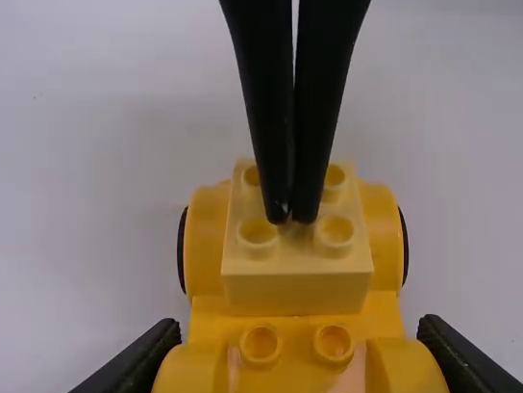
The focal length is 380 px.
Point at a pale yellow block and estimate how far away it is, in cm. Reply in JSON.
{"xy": [297, 279], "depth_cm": 7.8}
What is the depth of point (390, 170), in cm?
15.8
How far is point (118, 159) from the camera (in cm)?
15.6
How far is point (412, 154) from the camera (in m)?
0.164
